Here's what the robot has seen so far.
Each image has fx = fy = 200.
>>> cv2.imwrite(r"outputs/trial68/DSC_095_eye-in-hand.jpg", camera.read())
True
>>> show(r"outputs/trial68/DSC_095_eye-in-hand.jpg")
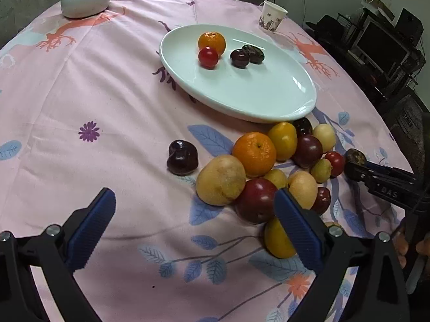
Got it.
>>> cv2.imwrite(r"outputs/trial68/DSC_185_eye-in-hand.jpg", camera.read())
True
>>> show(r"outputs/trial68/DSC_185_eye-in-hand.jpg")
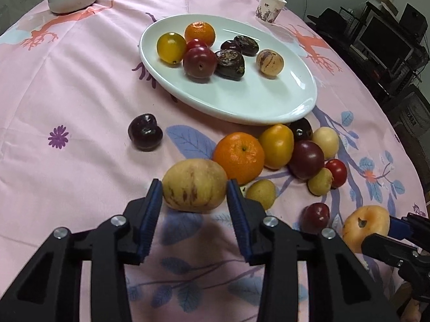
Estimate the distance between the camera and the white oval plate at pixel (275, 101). 24.4 centimeters
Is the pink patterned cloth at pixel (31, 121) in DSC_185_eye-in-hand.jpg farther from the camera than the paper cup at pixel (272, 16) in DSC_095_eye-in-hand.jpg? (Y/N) N
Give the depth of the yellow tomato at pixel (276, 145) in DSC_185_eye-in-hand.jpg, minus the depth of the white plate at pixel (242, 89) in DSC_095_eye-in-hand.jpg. -11.0 centimeters
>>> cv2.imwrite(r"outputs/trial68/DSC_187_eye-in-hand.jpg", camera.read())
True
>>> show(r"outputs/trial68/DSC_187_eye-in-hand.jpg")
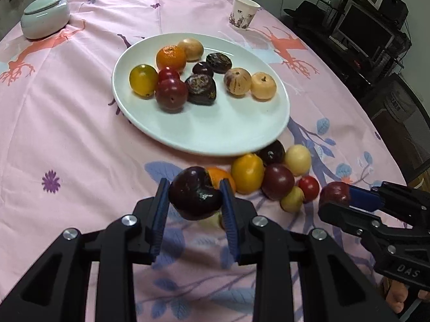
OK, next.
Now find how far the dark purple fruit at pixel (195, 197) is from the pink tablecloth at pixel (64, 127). 20.3 centimeters
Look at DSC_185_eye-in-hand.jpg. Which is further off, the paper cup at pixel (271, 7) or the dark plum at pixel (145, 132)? the paper cup
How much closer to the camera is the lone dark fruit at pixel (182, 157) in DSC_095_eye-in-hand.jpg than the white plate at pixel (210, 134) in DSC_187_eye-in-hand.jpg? 6.7 centimeters
